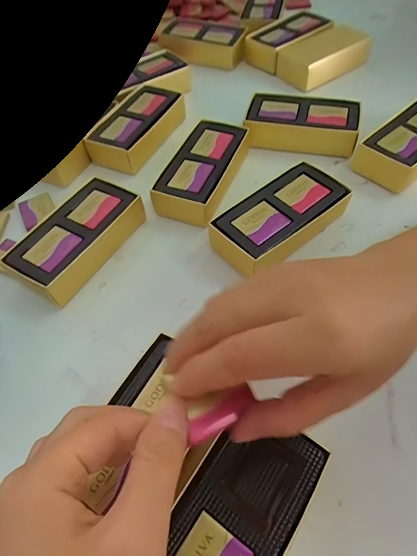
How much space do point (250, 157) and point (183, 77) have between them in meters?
0.171

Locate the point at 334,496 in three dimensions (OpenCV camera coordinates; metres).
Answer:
(0.073, 0.128, 0.211)

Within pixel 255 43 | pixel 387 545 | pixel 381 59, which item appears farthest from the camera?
pixel 381 59

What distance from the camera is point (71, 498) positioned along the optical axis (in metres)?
0.122

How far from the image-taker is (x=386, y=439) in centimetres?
22.5

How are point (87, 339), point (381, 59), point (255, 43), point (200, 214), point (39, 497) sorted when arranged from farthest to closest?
point (381, 59), point (255, 43), point (200, 214), point (87, 339), point (39, 497)

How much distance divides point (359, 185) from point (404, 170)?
0.041m

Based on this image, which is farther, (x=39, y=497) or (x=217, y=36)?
(x=217, y=36)

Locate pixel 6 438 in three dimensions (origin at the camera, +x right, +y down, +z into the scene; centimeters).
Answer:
(-13.4, 10.7, 24.1)

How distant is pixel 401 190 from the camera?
1.094 ft

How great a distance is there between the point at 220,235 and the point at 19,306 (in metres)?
0.175

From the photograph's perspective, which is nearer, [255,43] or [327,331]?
[327,331]

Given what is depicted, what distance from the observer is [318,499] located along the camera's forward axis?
0.211m

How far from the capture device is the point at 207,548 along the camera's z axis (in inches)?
7.00

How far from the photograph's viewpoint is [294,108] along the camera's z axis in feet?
1.254

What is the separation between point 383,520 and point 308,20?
23.30 inches

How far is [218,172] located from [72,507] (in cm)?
28.3

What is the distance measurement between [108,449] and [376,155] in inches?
12.80

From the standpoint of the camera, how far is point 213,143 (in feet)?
1.159

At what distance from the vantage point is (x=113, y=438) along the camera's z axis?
5.67 inches

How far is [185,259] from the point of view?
312mm

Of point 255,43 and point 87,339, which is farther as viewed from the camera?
point 255,43

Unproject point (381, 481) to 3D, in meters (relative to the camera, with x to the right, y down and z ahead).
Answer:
(0.102, 0.121, 0.214)
